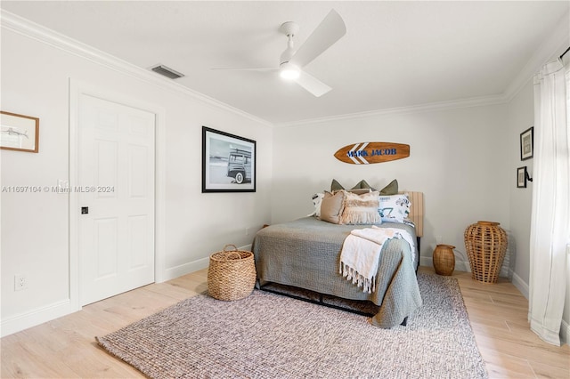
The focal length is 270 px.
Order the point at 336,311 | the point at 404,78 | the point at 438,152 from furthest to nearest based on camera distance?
1. the point at 438,152
2. the point at 404,78
3. the point at 336,311

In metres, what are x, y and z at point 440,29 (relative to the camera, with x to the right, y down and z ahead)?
(1.19, -1.22, 2.04)

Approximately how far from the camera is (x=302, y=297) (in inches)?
105

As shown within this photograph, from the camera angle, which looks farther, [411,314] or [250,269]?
[250,269]

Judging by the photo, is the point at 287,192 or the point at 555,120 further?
the point at 287,192

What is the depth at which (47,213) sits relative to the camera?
2180mm

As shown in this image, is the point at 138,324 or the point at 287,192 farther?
the point at 287,192

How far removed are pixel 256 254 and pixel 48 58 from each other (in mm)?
2495

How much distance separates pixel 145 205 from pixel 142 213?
10 cm

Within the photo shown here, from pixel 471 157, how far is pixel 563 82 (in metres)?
1.86

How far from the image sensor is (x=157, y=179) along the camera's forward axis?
9.96 ft

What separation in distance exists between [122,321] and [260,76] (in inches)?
105

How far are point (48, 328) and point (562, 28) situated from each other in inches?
176

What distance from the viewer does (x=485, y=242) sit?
3.10 m

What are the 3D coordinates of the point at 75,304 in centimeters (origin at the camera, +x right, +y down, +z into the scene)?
(-183, 101, 233)

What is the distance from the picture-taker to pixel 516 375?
1.57 m

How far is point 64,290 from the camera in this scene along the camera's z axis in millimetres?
2273

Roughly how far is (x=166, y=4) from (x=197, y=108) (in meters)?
1.78

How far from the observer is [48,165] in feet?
7.16

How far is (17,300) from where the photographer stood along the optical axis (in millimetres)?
2008

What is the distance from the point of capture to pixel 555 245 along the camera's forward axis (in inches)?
74.7

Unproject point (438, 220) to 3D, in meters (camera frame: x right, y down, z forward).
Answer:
(2.19, 0.44, 3.80)

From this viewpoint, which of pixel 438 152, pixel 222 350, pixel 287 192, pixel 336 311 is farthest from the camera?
pixel 287 192
